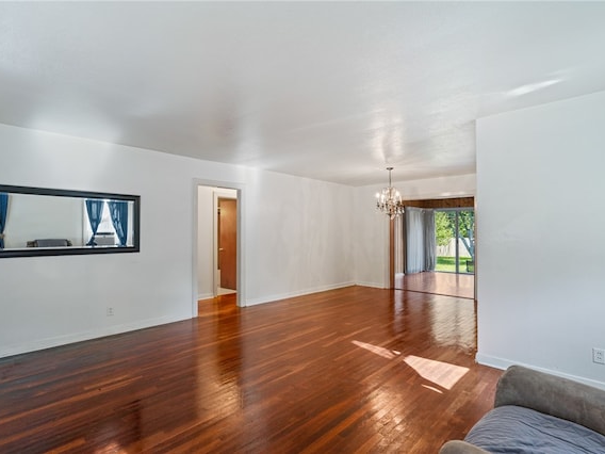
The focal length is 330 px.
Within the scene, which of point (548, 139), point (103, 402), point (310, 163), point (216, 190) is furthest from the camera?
point (216, 190)

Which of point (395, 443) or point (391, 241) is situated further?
point (391, 241)

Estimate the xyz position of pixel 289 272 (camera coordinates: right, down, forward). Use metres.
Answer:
(-0.29, 0.95, 6.92)

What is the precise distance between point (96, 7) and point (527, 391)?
3080mm

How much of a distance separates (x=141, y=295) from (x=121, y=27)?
374cm

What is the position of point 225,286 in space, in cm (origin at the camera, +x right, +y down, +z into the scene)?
(-188, 143, 787)

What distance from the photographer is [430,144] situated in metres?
4.57

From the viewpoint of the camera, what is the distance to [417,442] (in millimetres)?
2158

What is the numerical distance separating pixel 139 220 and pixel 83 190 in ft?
2.56

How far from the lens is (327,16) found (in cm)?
183

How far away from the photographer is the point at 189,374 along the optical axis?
315cm

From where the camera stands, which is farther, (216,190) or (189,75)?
(216,190)

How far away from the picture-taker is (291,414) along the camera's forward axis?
97.8 inches

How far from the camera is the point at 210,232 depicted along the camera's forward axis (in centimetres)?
695

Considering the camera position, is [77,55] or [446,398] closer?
[77,55]

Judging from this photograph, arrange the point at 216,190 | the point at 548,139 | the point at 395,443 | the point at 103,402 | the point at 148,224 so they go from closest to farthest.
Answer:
the point at 395,443 → the point at 103,402 → the point at 548,139 → the point at 148,224 → the point at 216,190

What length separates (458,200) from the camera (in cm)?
1062

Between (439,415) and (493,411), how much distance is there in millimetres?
855

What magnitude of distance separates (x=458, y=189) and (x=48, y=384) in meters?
7.28

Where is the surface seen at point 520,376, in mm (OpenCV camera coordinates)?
(1197, 824, 1839)

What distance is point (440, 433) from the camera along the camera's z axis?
2.26m

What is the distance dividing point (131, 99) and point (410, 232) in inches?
388

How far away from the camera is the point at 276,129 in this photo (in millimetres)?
3834
